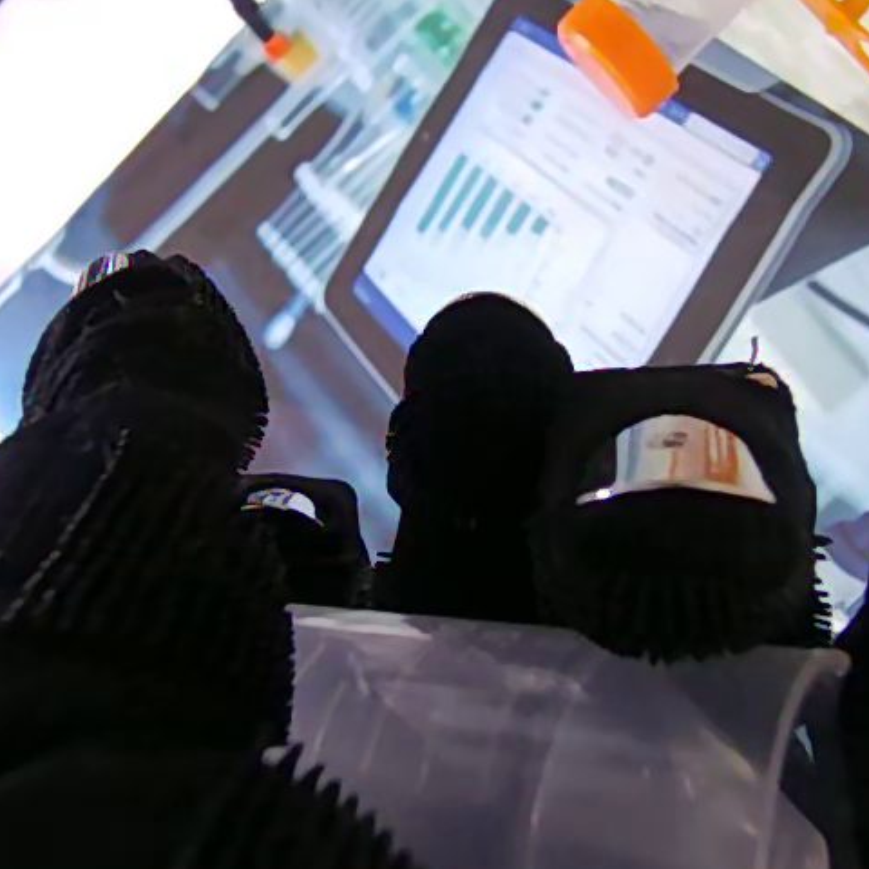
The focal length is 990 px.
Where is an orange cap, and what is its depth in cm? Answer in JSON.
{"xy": [607, 42], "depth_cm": 25.2}
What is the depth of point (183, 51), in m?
1.089
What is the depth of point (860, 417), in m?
0.651
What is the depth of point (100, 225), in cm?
107.7
